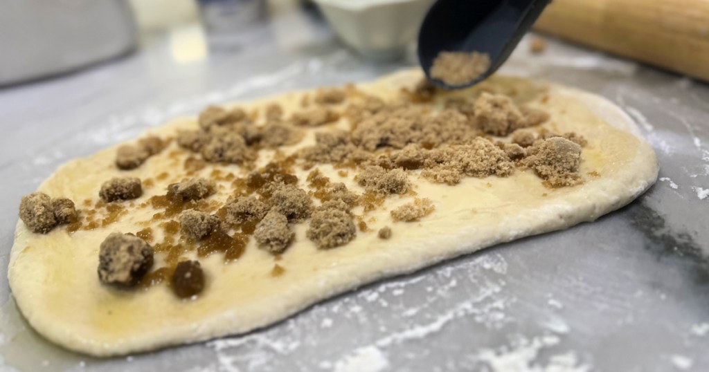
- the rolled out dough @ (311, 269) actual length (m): 0.380
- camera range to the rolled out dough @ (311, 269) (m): 0.378
